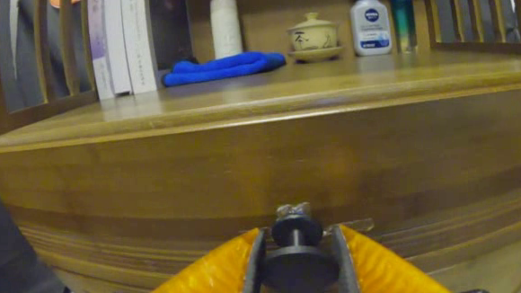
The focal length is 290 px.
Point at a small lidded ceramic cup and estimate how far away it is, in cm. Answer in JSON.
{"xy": [313, 36], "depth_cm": 38.8}
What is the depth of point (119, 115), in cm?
15.1
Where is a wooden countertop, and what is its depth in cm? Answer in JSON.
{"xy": [439, 82], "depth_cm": 13.0}
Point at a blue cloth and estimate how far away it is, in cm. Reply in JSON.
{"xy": [224, 66], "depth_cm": 33.5}
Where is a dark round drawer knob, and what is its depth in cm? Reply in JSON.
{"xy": [298, 257], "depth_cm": 10.5}
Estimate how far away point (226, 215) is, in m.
0.137
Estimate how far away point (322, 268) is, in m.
0.105
